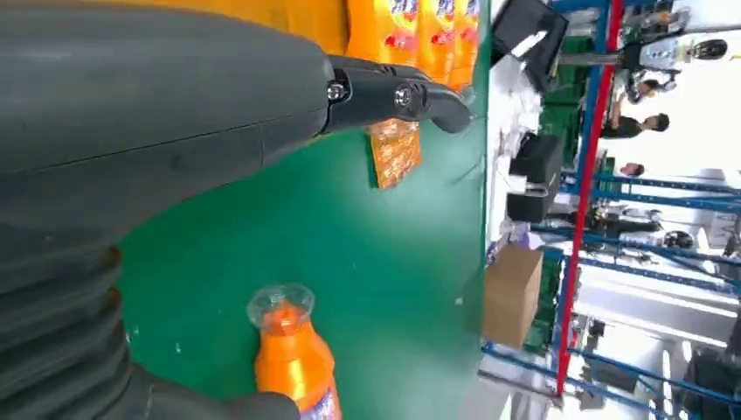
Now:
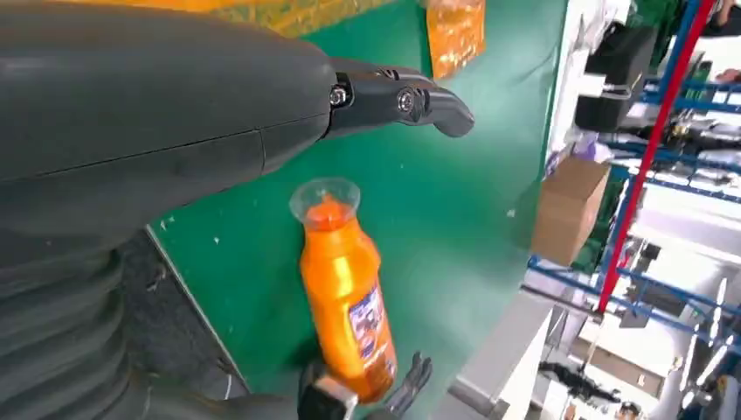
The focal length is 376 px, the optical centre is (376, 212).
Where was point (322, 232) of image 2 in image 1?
[277, 336]
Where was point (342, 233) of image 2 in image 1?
[296, 336]
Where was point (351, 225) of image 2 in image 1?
[305, 328]
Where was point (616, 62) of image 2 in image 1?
[534, 165]
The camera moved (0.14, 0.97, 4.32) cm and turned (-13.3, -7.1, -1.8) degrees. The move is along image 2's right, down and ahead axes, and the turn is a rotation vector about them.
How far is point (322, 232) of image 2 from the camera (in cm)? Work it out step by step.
Same point in image 1: (277, 336)
Lens distortion: small
With the camera's turn undone = (277, 336) rotated by (13.3, 7.1, 1.8) degrees = (327, 241)
Shift in y = 241 - 232 = 9 px, too small to triangulate
Estimated depth ≈ 35.2 cm
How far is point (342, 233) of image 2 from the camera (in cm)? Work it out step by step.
Same point in image 1: (296, 336)
Lens distortion: small
With the camera's turn undone = (296, 336) rotated by (13.3, 7.1, 1.8) degrees = (344, 241)
Shift in y = 241 - 233 = 8 px, too small to triangulate
Estimated depth ≈ 35.8 cm
